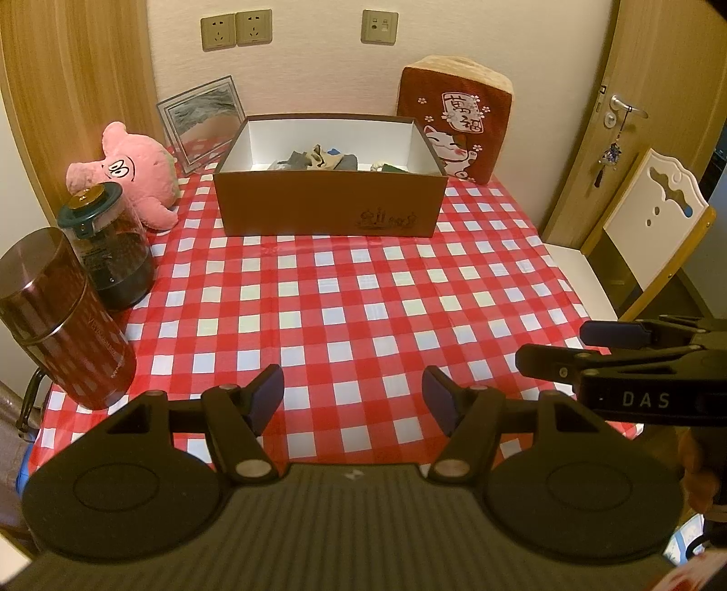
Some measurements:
Operator: For point (181, 75) and point (218, 231), which is farther from the camera?
Robot: point (181, 75)
Operator: For point (469, 138) and point (300, 212), which is farther from the camera?
Robot: point (469, 138)
Operator: For point (265, 255) and point (99, 245), which is farther from the camera?
Robot: point (265, 255)
Operator: Could you estimate how far point (487, 261) is from the camera? No need to be exact.
Robot: 518 mm
Operator: Distance of point (265, 255) relative to point (469, 138)? No need to be exact.
Robot: 460 mm
Operator: Estimate the real-world distance between point (99, 245) and point (300, 212). No need to be exact.
Robot: 290 mm
Operator: Kindly provide the distance between point (487, 261) and point (218, 231). No need to be exact.
Robot: 443 mm
